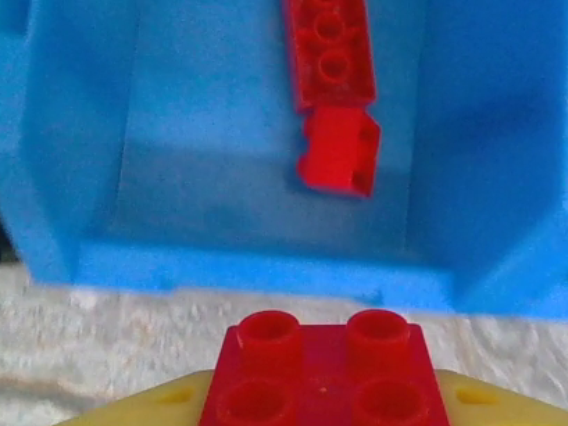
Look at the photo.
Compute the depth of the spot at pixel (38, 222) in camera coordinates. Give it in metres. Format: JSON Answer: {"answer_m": 0.145}
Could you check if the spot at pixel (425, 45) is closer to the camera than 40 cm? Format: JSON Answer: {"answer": true}
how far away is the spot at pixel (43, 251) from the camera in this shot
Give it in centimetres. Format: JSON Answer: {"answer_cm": 15.7}
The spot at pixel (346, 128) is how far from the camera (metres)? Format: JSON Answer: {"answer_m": 0.214}
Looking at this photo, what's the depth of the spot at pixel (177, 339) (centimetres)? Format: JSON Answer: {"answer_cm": 23.3}
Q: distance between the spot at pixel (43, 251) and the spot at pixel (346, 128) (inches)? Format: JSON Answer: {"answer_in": 4.6}
